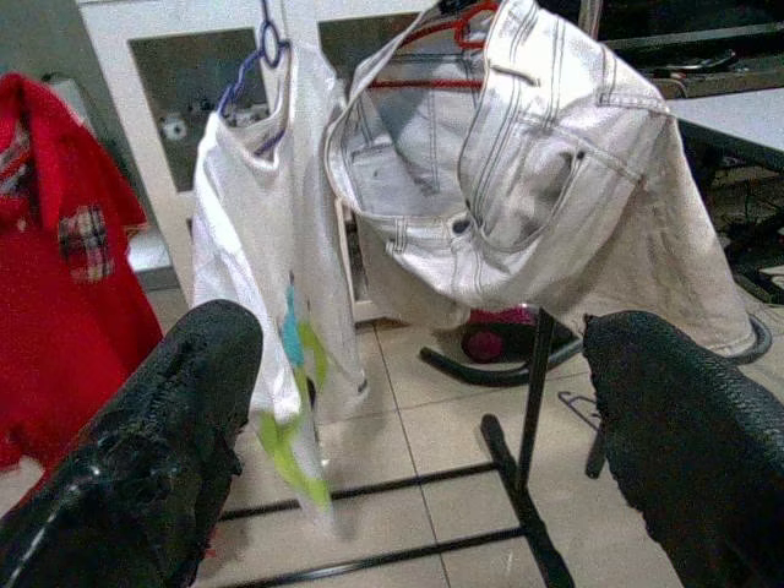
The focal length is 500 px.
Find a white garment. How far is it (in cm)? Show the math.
Pixel: (540, 189)
Edges: (327, 142), (695, 185)
Apparent size = √((695 − 327)² + (185 − 142)²) = 371 px
Physical size ≈ 38.3 cm
Distance from the camera = focal length × physical size / apparent size = 500 × 38.3 / 371 = 51.6 cm
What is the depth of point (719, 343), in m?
0.524
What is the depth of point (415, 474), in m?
1.010
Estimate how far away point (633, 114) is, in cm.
43.7
